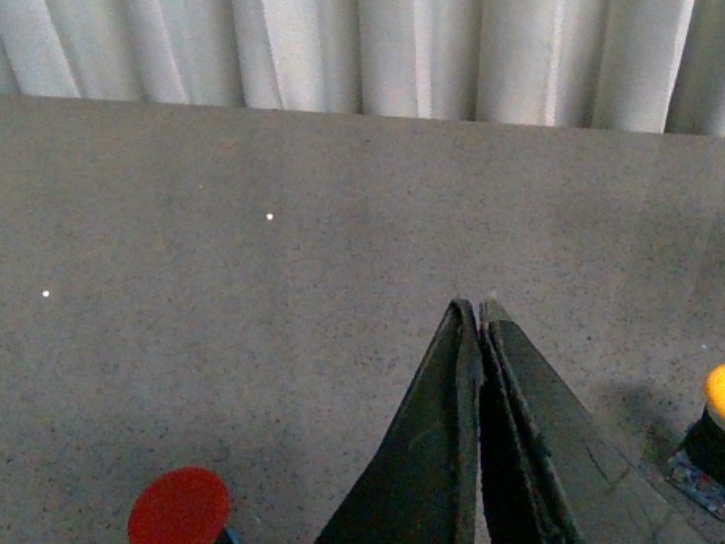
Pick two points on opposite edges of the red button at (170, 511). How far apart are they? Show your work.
Actual size ~ 3.5 cm
Endpoints: (131, 511), (229, 511)
Size in pixels = 229 - 131 = 98 px
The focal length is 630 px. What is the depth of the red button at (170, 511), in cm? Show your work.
Distance = focal length * actual size / size in pixels = 630 * 3.5 / 98 = 22.5 cm
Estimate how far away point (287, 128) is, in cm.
69.2
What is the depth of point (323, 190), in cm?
58.0
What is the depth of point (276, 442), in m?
0.35
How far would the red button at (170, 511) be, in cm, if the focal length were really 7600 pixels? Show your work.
Distance = focal length * actual size / size in pixels = 7600 * 3.5 / 98 = 271.4 cm
